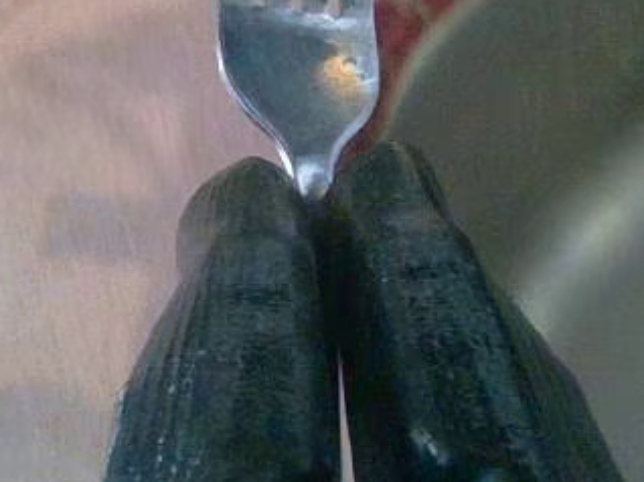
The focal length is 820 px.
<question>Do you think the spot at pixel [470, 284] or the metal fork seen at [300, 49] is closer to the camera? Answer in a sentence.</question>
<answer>The nearer to the camera, of the spot at pixel [470, 284] and the metal fork seen at [300, 49], is the spot at pixel [470, 284].</answer>
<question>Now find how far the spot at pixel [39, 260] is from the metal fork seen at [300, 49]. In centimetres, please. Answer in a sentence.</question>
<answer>The 3D distance between the metal fork seen at [300, 49] and the spot at pixel [39, 260] comes to 10.5 centimetres.</answer>
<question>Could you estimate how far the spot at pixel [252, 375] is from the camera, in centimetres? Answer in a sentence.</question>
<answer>The spot at pixel [252, 375] sits 6.2 centimetres from the camera.</answer>
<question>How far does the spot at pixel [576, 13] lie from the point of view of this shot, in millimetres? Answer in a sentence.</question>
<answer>The distance between the lens and the spot at pixel [576, 13] is 236 millimetres.</answer>
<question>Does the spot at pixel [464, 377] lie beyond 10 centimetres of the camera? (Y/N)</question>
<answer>N</answer>
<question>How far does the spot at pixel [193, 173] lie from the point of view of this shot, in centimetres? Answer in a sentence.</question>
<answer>The camera sees the spot at pixel [193, 173] at a depth of 19.1 centimetres.</answer>
